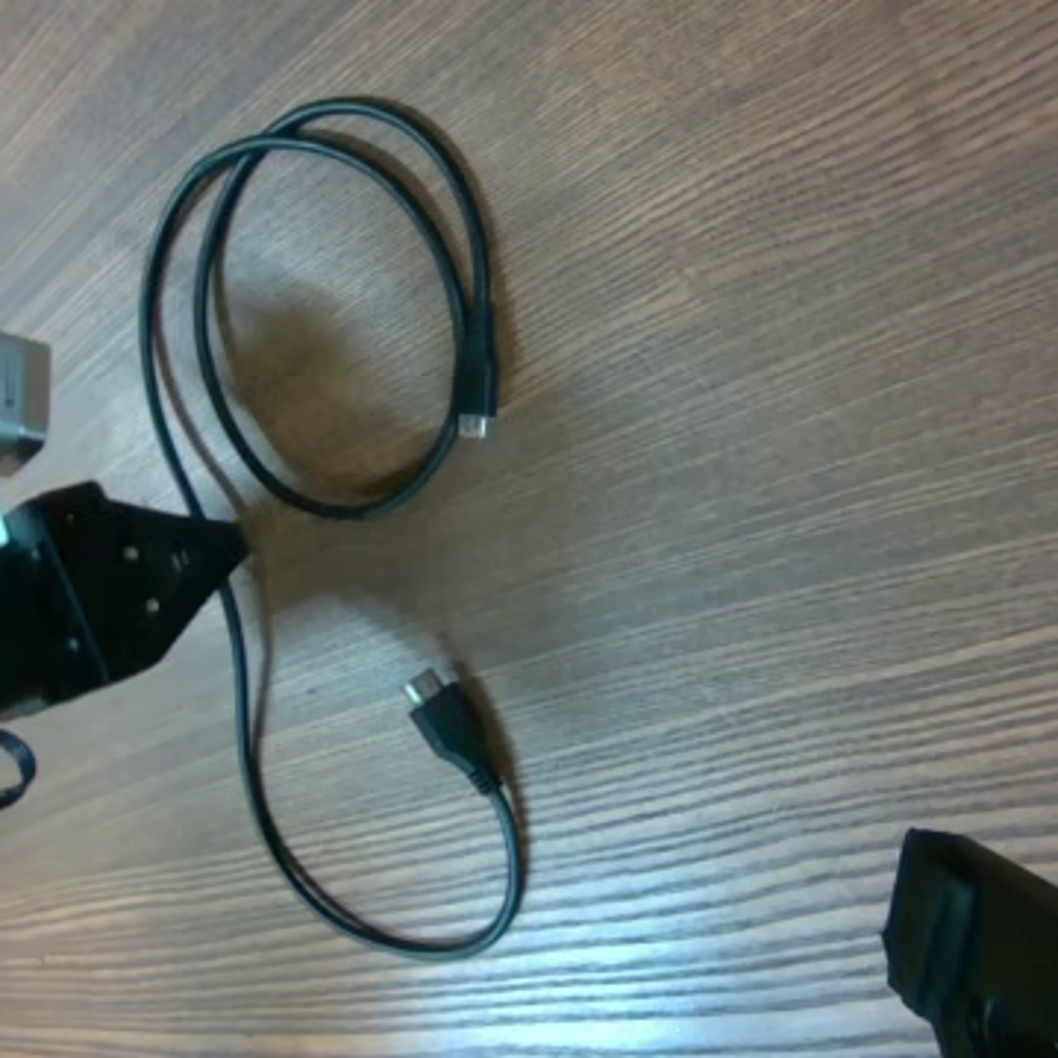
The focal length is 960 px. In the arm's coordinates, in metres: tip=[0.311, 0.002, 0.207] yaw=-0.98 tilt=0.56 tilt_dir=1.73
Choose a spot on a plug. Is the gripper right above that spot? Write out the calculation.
Plug: at (448, 721)
Going straight down, the gripper lands at: (824, 514)
Error right in the image ≈ -0.125 m
Error up in the image ≈ -0.092 m
Image right, in the arm's axes = (cos(yaw), sin(yaw)) = (cos(-0.98), sin(-0.98)) = (0.557, -0.830)
Image up, in the arm's axes = (-sin(yaw), cos(yaw)) = (0.830, 0.557)
Move = error right · image right + error up · image up = -0.125 · (0.557, -0.830) + (-0.092) · (0.830, 0.557) = (-0.146, 0.053) m
Goal = tip + move = (0.311, 0.002) + (-0.146, 0.053) = (0.165, 0.055) m
Length of the move = √((-0.146)² + 0.053²) = 0.155 m
Lined up (within 0.02 m)? 0.155 ≥ 0.02, so no
